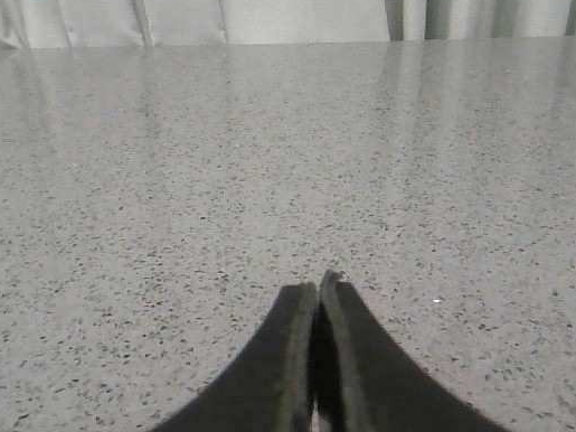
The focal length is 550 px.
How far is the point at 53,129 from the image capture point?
422 millimetres

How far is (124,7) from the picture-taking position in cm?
62.9

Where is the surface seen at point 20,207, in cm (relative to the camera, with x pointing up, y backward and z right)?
(0.5, -31.5, -14.8)

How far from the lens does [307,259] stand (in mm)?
258

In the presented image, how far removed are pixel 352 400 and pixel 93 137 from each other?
0.372 metres

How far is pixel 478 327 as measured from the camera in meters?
0.213

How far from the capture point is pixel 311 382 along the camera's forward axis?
9.8cm

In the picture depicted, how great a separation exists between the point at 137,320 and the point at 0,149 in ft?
0.759

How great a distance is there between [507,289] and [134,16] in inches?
21.70

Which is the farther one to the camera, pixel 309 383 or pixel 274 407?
pixel 309 383

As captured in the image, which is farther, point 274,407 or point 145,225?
point 145,225

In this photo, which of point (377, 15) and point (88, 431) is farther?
point (377, 15)

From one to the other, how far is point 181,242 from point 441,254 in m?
0.126

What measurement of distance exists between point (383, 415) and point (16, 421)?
0.159 meters

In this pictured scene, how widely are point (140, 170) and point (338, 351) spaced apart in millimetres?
285

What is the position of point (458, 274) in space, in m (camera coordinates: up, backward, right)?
(-0.026, -0.242, 0.076)

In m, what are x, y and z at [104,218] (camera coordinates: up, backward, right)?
(-0.001, -0.300, -0.098)

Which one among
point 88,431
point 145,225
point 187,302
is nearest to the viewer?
point 88,431

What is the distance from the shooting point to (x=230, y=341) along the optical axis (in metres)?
0.212

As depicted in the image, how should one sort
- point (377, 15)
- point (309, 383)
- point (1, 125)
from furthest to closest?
point (377, 15) > point (1, 125) > point (309, 383)

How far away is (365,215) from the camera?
0.291m

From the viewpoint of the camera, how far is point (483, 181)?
31.9 centimetres

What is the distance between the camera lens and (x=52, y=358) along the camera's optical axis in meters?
0.210
